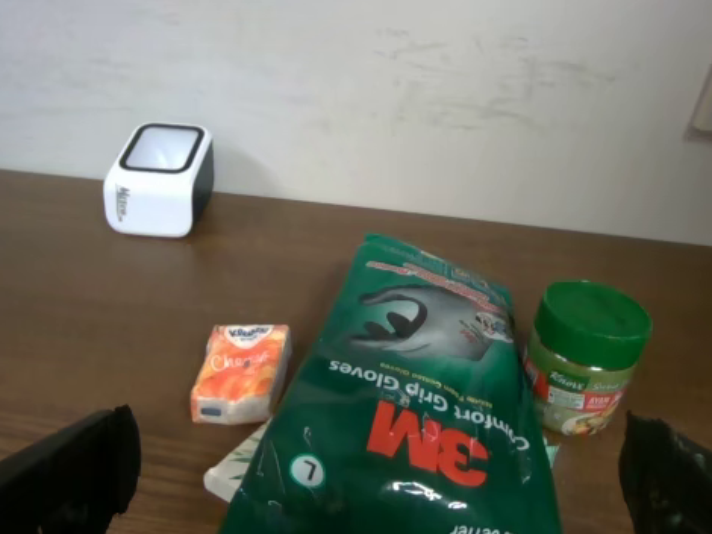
What's farther from the viewpoint: the orange packet @ x=249, y=348 or the green packet @ x=400, y=448? Tell me briefly. The orange packet, it's more distant.
Grasp planning: width of the orange packet @ x=249, y=348? Roughly is fine. Tell me briefly. The orange packet @ x=249, y=348: about 5cm.
Judging from the image, how far is the orange packet @ x=249, y=348 from the green packet @ x=400, y=448? Roughly is fine. Tell me briefly. Roughly 15cm in a straight line.
